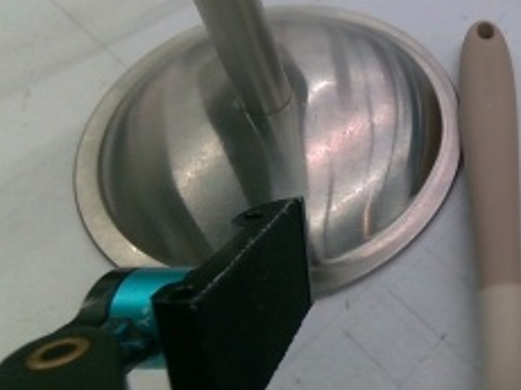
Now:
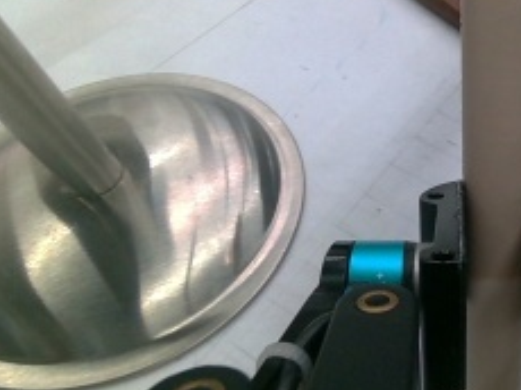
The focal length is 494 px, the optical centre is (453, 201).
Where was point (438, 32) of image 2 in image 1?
out of view
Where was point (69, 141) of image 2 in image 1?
[256, 51]
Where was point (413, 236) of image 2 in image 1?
out of view
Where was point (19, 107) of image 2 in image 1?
[225, 5]
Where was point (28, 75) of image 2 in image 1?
out of view
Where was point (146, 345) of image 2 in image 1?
hidden
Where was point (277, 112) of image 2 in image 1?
[436, 58]
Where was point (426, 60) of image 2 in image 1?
out of view
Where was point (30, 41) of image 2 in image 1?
out of view
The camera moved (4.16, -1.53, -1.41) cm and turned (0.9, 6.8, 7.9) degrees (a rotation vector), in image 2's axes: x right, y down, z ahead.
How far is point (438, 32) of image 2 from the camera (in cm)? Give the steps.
Match in image 1: out of view, so can't triangulate
Depth by eye ≈ 27.5 cm
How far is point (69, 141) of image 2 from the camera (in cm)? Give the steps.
Match in image 1: (256, 51)
Lens distortion: small
Corrected for the turn = (256, 51) rotated by (-0.9, -6.8, -7.9) degrees = (166, 85)
Parallax in x = 166 - 69 = 97 px
Pixels from centre = 166 - 453 = -287 px
Depth = (focal length * move right - pixels from centre * move ahead) / parallax = (494 * 4.16 - (-287) * (-1.41)) / 97 = (2055.04 - 404.67) / 97 = 1650.37 / 97 = 17.0 cm
